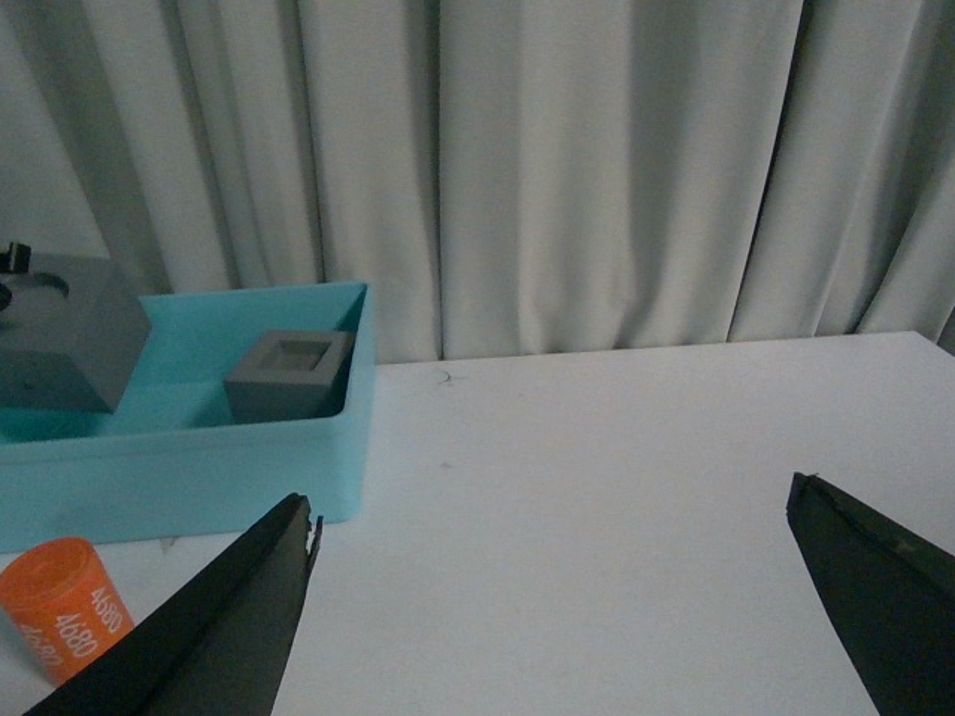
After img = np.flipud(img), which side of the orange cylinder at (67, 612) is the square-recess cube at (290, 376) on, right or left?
right
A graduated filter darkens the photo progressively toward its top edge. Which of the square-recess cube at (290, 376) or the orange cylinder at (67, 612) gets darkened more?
the square-recess cube
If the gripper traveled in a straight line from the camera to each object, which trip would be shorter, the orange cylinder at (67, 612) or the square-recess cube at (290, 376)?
the orange cylinder
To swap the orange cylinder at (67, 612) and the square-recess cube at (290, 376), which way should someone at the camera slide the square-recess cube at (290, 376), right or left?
left
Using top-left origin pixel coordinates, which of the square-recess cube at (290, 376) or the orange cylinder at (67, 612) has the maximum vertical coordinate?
the orange cylinder
